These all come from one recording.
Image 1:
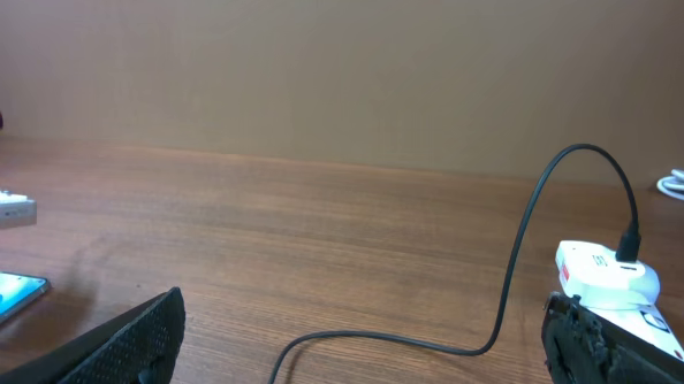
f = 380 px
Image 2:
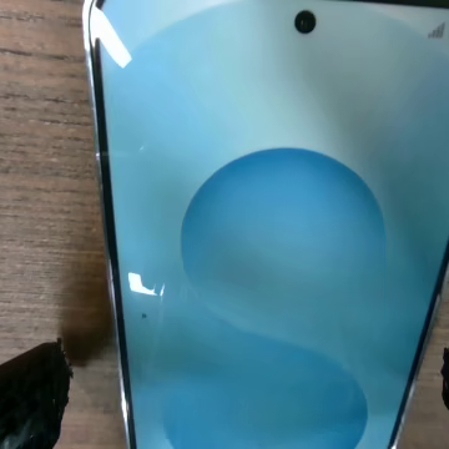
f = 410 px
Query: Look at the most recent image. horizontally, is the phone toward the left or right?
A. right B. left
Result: A
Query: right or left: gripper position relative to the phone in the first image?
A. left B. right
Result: B
